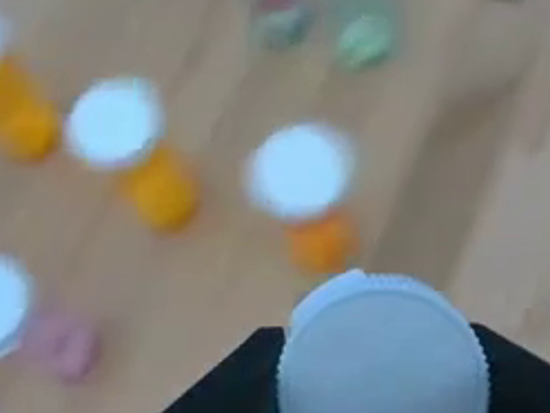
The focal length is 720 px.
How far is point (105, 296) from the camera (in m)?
0.254
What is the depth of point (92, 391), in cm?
24.0
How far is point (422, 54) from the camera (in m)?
0.281
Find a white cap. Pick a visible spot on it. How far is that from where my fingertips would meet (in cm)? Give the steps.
Where the fingertips would meet: at (366, 361), depth ~ 11.0 cm
White cap: at (384, 383), depth ~ 8.8 cm
Forward = object depth - fingertip depth = 8.8 - 11.0 = -2.2 cm
Right of the fingertips ~ 0.0 cm
Down from the fingertips ~ -0.1 cm
Distance = sqrt(forward**2 + right**2 + down**2) = sqrt((-2.2)**2 + 0.0**2 + (-0.1)**2) = 2.2 cm
